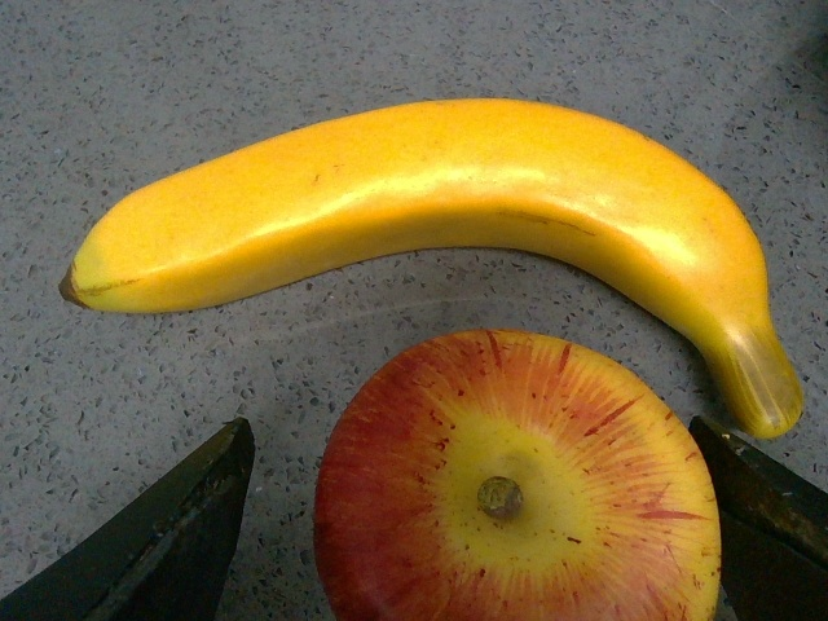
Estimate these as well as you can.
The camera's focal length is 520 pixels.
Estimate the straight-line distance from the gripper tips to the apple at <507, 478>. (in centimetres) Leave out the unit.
2.5
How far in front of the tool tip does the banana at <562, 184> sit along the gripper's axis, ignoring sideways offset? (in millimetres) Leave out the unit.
50
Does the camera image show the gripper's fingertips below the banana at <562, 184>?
yes
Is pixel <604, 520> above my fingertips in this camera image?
no
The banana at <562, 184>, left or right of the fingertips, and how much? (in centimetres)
2.8 right
